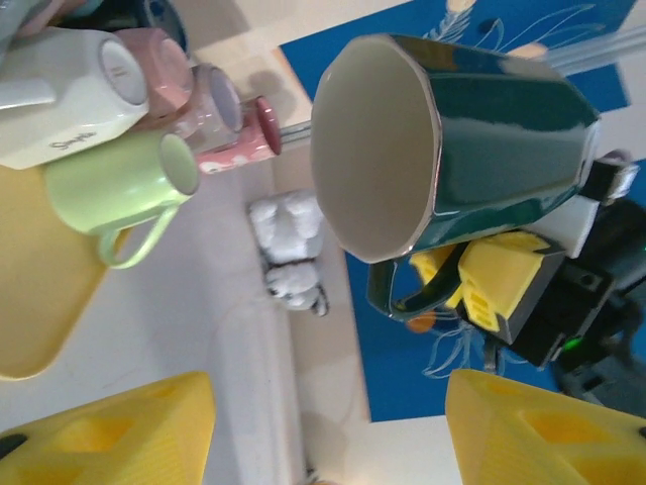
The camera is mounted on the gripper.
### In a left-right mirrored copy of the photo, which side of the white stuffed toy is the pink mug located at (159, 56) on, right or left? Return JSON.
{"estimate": "right"}

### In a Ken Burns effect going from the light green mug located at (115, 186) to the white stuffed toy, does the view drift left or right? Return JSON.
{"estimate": "right"}

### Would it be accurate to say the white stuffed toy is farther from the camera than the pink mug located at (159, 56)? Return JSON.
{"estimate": "yes"}

